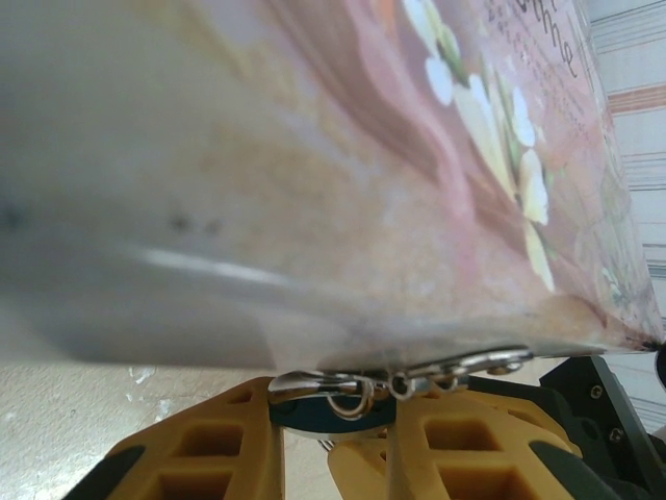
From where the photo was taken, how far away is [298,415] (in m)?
0.07

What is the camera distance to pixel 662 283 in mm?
527

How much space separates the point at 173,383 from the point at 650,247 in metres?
0.62

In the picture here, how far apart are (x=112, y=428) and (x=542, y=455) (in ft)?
0.42

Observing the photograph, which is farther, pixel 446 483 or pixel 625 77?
pixel 625 77

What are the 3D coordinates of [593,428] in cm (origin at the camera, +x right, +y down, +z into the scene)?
(8.5, 5.8, 12.8)

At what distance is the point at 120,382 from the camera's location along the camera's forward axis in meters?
0.13

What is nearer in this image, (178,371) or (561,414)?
(561,414)

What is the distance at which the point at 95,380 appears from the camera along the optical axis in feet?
0.42

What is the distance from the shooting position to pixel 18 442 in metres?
0.11

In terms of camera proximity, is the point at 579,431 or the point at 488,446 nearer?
the point at 488,446

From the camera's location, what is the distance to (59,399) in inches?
4.74

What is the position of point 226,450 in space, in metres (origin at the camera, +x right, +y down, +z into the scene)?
(-0.017, 0.033, 0.066)

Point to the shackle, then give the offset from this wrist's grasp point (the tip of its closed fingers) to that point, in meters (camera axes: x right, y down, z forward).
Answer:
(359, 394), offset (0.005, -0.006, -0.016)

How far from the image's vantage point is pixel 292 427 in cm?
7.1

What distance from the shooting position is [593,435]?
0.13m

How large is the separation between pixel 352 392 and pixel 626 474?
0.10 metres

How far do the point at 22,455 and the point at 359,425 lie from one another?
0.11m
